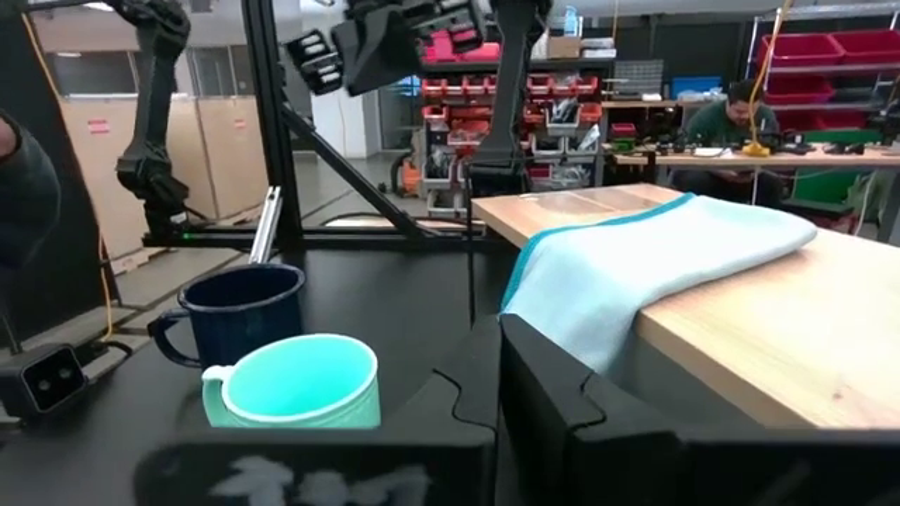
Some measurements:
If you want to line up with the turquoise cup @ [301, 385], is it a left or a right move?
left

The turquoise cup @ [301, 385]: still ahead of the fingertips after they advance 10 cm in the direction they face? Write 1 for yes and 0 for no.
1

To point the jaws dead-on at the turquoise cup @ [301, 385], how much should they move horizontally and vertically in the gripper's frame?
11.0 cm left, then 12.9 cm down

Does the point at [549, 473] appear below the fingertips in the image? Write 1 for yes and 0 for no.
1

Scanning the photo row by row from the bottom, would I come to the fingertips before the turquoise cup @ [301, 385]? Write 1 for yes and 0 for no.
0

